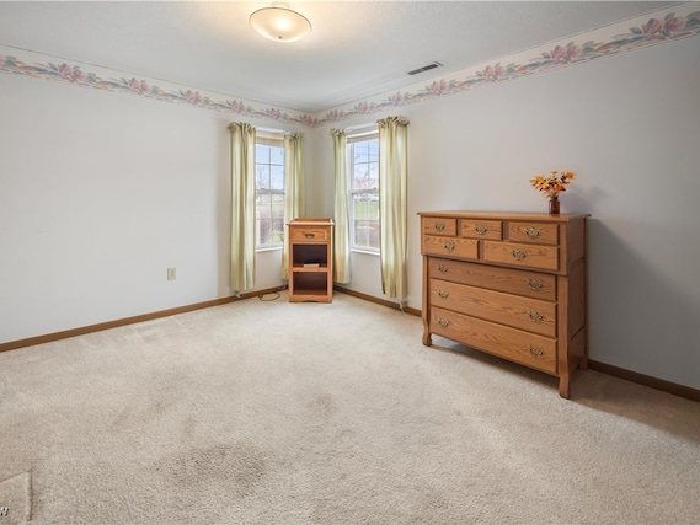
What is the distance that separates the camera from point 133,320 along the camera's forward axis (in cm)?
360

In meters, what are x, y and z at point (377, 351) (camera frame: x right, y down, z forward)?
(0.21, 0.70, 3.06)

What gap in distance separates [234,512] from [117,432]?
0.89m

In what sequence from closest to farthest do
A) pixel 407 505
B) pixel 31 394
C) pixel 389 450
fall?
1. pixel 407 505
2. pixel 389 450
3. pixel 31 394

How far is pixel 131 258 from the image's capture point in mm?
3545

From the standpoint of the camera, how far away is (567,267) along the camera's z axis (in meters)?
2.35

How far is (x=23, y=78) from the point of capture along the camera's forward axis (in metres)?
2.86

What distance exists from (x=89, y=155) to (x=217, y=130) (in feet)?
4.17

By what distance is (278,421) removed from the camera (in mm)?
2063

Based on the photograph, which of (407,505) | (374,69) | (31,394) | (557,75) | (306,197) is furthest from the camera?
(306,197)

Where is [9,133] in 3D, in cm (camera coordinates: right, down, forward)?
(-258, -98, 282)

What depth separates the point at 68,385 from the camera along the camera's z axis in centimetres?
240

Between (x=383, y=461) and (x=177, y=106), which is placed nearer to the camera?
(x=383, y=461)

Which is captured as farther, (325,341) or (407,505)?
(325,341)

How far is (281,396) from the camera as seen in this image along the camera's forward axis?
2326 mm

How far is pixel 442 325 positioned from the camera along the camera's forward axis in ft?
9.88

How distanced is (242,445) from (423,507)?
0.87 metres

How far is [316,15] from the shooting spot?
240 cm

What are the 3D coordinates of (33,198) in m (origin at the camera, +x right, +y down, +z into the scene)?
(-2.51, -0.51, 2.96)

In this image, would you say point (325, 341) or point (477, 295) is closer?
point (477, 295)

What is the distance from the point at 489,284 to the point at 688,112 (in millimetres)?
1489

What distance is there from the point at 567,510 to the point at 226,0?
9.80 ft

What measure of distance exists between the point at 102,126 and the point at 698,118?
428 centimetres
